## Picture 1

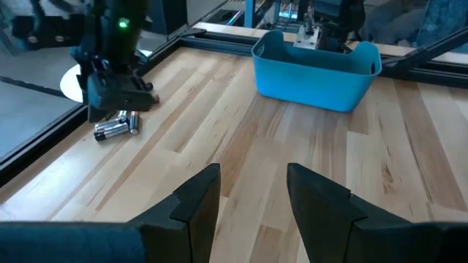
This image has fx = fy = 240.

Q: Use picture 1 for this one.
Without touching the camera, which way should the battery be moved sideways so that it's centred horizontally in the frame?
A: right
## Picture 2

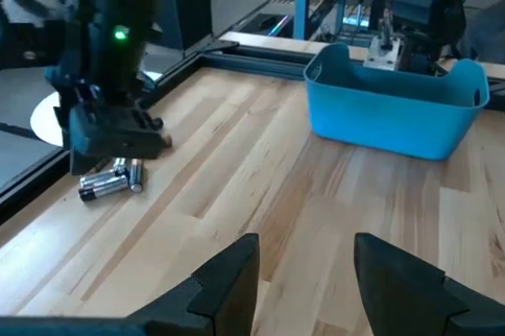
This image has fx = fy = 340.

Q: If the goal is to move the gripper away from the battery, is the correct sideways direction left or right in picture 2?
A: right
